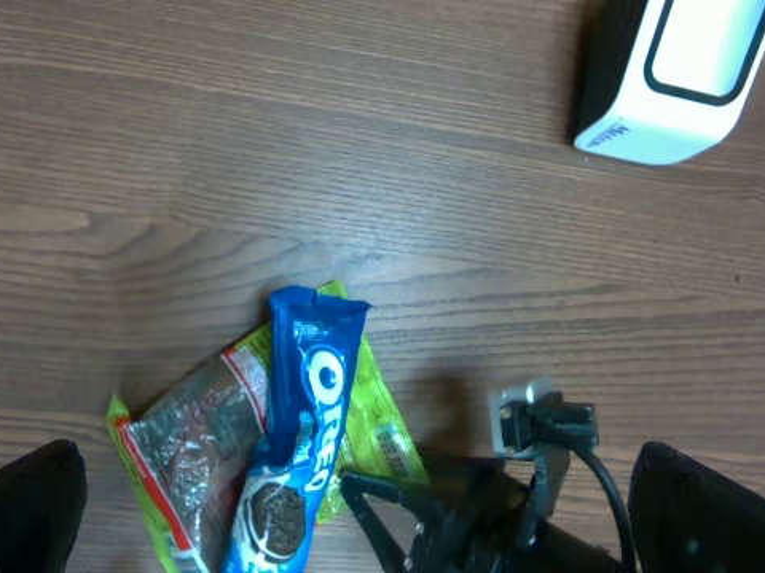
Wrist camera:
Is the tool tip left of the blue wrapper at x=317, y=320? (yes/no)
No.
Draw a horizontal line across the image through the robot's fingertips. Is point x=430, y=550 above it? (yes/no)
No.
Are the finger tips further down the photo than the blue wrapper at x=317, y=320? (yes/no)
Yes.
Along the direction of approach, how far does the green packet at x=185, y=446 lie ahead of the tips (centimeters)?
Close to 15.8 centimeters.
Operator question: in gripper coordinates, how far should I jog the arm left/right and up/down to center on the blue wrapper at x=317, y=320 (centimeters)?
Move the gripper 1.7 centimeters left and 7.0 centimeters down.
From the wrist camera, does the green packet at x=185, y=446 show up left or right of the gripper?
The answer is left.
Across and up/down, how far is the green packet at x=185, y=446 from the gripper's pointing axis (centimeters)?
Aligning the claw with the green packet at x=185, y=446 in the gripper's own frame takes 9.5 centimeters left and 14.3 centimeters down.
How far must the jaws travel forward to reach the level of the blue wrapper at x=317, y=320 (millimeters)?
179 millimeters forward.
